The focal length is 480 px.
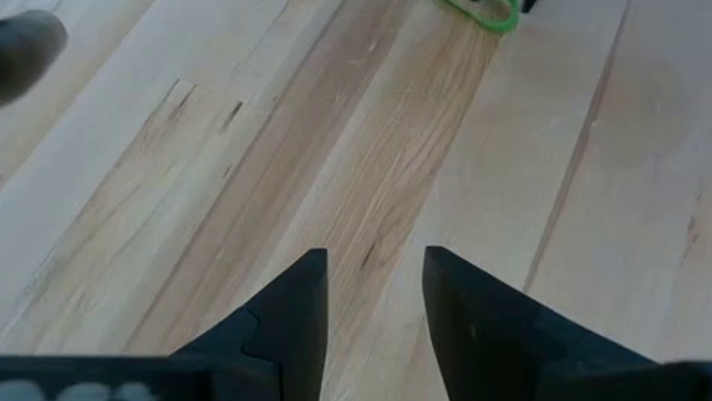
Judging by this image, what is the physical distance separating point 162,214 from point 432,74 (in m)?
0.129

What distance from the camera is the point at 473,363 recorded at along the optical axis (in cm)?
8.0

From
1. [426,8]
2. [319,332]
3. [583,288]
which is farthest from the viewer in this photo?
[426,8]

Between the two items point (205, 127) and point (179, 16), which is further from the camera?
point (179, 16)

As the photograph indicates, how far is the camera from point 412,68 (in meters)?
0.210

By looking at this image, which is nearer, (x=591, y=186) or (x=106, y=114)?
(x=591, y=186)

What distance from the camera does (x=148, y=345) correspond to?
174mm

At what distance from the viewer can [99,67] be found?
0.232 m

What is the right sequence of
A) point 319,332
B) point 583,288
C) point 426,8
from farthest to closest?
point 426,8 > point 583,288 > point 319,332

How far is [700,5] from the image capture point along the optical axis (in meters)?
0.207

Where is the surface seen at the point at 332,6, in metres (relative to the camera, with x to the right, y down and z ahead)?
(-0.012, -0.095, 0.231)

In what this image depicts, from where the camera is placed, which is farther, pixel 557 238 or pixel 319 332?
pixel 557 238

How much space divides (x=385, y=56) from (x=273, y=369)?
181mm

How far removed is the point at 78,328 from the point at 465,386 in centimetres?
15.8

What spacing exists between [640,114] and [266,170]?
5.94 inches

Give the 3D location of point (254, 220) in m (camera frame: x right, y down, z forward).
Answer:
(-0.041, 0.008, 0.190)

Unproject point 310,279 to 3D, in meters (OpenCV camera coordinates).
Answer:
(-0.008, 0.014, 0.087)

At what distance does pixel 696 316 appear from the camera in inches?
6.27

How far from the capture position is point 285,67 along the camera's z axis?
0.718ft

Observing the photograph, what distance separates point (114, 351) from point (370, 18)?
0.590 ft

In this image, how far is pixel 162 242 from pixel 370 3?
14.6cm

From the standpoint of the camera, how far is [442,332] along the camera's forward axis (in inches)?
3.69

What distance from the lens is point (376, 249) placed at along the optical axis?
0.180m
